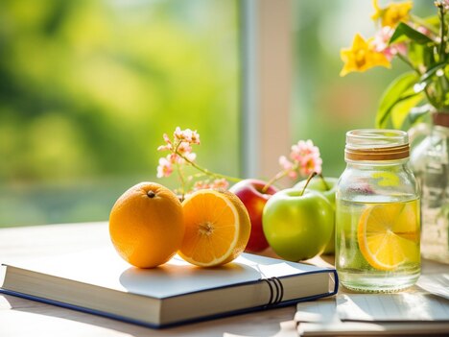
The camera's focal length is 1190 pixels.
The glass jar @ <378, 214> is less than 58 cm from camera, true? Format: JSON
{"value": false}

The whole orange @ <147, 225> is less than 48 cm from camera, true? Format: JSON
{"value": false}

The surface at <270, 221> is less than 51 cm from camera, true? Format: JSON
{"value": false}

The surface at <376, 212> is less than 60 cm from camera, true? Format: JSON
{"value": false}

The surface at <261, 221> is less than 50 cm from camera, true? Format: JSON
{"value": false}

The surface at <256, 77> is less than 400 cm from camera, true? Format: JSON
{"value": true}

